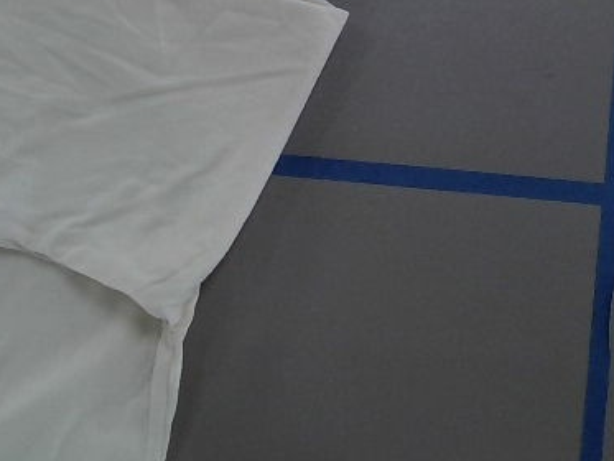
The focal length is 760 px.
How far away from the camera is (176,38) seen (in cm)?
34.0

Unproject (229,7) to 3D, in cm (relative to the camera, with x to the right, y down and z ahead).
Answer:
(-3.5, -10.0, 33.9)

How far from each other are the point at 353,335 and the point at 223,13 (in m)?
0.16

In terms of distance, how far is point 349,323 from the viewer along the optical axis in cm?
34.7

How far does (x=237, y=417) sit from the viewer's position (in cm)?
34.4

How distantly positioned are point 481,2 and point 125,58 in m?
0.17

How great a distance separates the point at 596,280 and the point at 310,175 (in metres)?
0.14

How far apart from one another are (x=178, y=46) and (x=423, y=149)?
12.0 centimetres

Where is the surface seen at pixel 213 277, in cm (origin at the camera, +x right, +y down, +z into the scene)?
(-4.3, 2.1, 34.4)

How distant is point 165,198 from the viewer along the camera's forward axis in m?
0.34

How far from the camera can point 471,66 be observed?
352mm

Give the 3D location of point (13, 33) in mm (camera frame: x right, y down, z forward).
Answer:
(-133, -89, 338)

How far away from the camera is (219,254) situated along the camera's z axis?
33.2 cm

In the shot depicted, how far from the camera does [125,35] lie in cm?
33.9

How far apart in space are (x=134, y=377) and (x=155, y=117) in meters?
0.12

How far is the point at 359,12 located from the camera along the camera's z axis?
350 millimetres

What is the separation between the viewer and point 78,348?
1.111ft

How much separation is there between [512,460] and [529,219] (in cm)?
10.9
